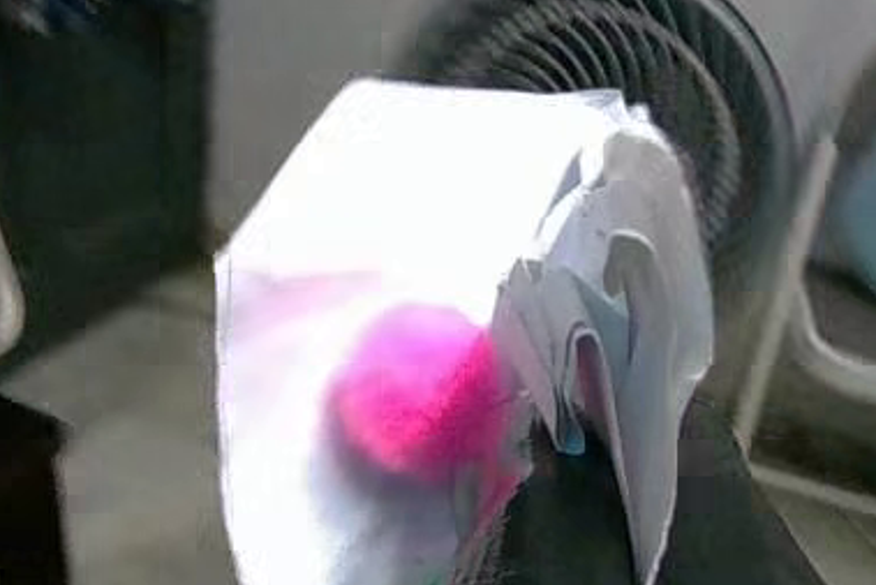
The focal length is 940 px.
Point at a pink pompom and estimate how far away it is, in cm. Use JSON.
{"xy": [419, 401], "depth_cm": 11.5}
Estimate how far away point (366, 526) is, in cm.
11.5
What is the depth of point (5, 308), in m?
0.559
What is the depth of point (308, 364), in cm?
11.8
